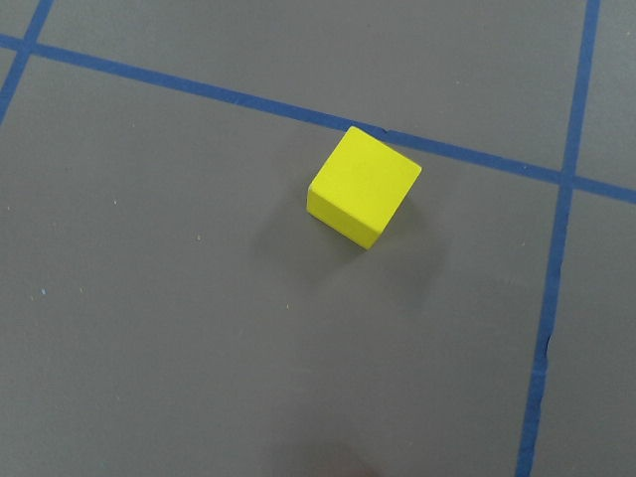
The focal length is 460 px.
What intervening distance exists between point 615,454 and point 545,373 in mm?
63

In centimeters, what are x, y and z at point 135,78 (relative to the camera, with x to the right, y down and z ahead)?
(-12.4, -11.1, 31.4)

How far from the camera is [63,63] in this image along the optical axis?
31.6cm

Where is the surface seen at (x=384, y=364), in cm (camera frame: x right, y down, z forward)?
(4.1, 7.7, 28.7)

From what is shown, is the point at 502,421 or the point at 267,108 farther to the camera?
the point at 267,108

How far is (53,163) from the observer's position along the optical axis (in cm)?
29.9

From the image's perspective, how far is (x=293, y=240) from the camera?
0.968 feet

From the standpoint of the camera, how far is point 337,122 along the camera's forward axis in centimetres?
31.2

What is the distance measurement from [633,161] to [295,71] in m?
0.24

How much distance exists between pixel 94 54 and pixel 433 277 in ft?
0.91

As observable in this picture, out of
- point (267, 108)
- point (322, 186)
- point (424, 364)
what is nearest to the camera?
point (322, 186)

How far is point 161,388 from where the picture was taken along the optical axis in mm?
275

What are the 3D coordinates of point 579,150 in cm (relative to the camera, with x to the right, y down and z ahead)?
(17.8, -6.1, 31.2)

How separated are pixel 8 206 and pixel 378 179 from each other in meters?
0.23

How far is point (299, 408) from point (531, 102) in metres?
0.26

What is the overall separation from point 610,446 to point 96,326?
322 millimetres

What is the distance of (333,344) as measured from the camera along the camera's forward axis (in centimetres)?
28.8

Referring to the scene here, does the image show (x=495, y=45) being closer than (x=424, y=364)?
No

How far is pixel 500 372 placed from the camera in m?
0.29

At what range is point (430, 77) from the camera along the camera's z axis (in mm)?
320

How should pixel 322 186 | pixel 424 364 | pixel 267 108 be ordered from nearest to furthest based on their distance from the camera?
1. pixel 322 186
2. pixel 424 364
3. pixel 267 108

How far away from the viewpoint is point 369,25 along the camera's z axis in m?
0.33

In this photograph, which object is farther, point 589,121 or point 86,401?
point 589,121
